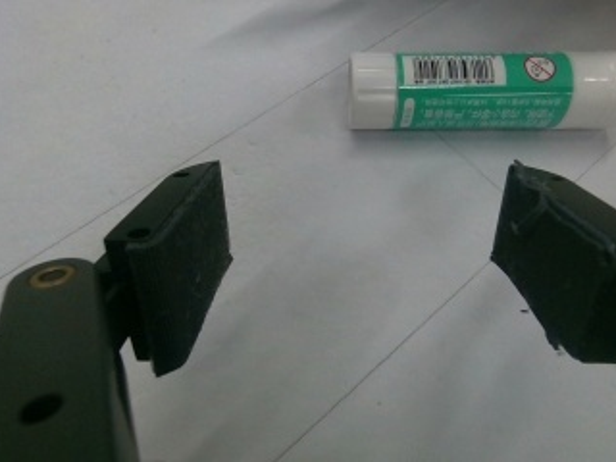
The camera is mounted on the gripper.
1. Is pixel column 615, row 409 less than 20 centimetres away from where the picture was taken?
Yes.
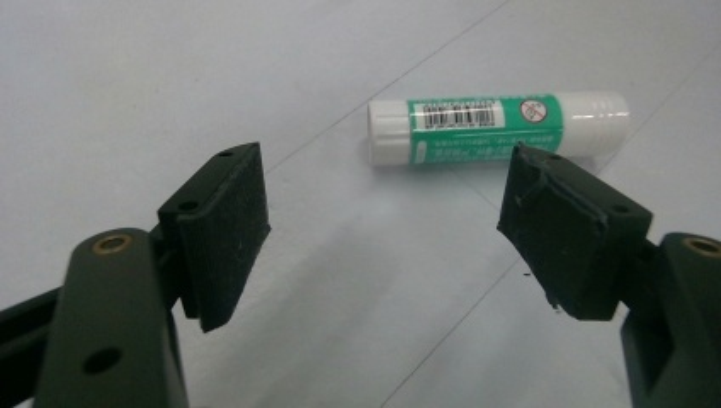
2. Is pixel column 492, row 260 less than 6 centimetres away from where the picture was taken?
No.
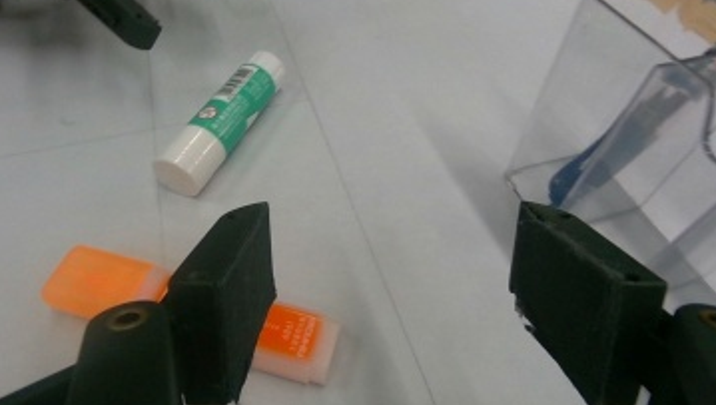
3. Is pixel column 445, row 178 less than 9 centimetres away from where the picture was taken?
No.
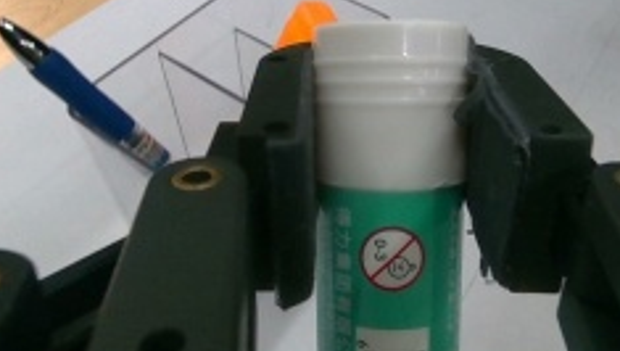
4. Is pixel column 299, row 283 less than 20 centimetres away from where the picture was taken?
Yes.
